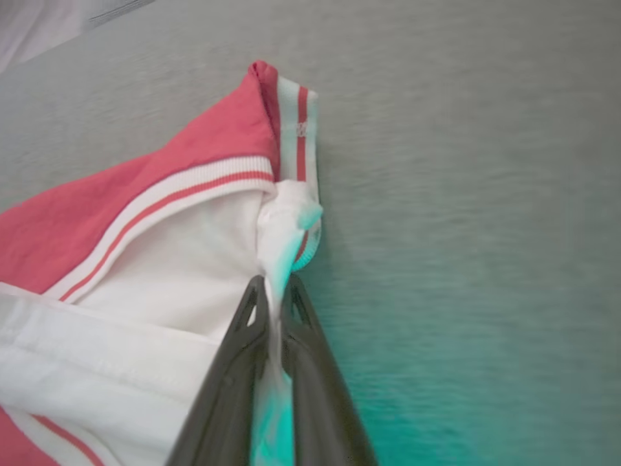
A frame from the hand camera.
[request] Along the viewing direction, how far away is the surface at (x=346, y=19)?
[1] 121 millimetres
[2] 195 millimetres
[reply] 2
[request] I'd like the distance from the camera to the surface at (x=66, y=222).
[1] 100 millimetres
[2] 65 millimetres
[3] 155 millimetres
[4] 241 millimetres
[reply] 3
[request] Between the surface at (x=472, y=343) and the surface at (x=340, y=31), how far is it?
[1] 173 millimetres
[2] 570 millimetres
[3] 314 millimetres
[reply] 1
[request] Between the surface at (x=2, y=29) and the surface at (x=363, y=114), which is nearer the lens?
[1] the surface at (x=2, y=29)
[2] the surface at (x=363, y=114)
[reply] 2
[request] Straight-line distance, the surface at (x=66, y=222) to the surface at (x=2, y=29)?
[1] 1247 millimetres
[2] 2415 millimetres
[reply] 2
